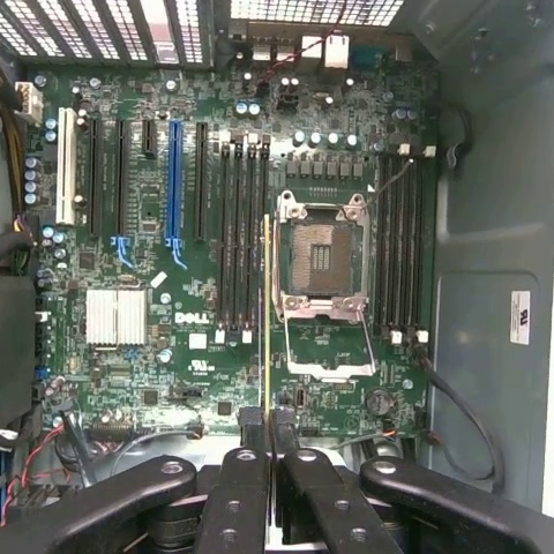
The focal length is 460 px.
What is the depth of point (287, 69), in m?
0.352
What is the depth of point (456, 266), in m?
0.335
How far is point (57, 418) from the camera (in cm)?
35.5
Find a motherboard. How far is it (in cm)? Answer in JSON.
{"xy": [238, 218], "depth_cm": 35.6}
